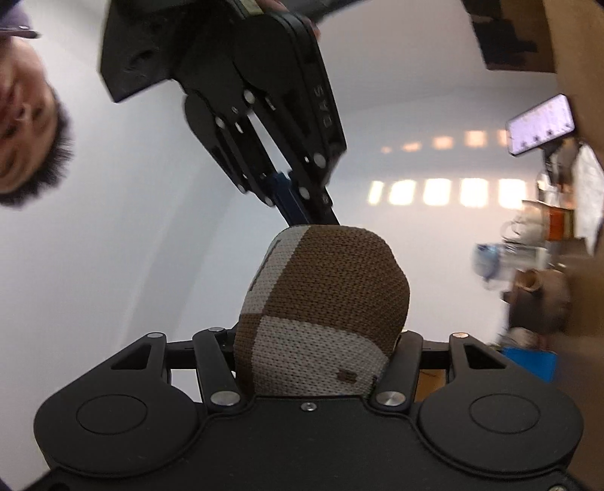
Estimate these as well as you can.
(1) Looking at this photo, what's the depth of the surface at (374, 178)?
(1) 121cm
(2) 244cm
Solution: (1)
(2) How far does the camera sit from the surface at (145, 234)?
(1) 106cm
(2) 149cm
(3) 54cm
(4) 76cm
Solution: (2)
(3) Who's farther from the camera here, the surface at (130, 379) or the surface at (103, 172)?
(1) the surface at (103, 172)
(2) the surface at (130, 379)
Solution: (1)
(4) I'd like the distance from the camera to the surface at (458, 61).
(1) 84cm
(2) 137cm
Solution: (1)
